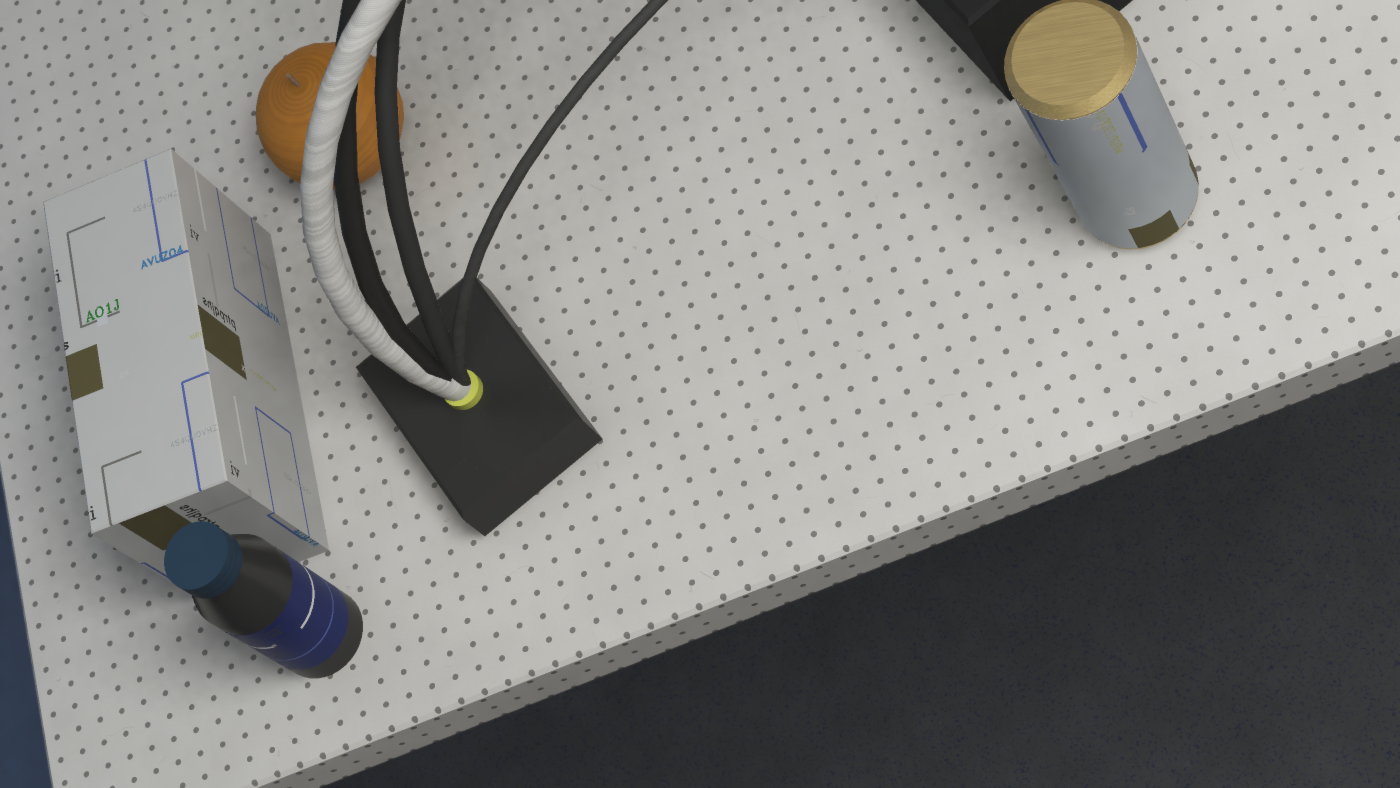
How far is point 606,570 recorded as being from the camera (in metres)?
1.261

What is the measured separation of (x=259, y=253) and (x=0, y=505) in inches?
33.96

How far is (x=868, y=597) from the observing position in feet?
6.804

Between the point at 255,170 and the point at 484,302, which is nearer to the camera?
the point at 484,302

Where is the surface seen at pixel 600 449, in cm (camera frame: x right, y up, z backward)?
(-4.5, -2.5, -128.4)

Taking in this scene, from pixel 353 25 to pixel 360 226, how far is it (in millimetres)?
111

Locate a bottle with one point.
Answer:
(265, 599)

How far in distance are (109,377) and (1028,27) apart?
437 millimetres

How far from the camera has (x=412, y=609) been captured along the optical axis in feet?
4.224

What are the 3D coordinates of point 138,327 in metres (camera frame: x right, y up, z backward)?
(-0.249, 0.030, -1.275)

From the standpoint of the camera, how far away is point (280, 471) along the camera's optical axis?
1291 millimetres

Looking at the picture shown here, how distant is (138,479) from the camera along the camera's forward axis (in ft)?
4.084

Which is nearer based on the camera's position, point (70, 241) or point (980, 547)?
point (70, 241)

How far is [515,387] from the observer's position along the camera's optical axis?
127.8 cm

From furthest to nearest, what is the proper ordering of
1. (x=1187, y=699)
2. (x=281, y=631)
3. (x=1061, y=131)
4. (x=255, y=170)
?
(x=1187, y=699), (x=255, y=170), (x=281, y=631), (x=1061, y=131)

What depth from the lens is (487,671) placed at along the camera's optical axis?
49.73 inches

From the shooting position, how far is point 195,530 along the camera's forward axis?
1204 millimetres

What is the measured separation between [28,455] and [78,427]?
138 millimetres
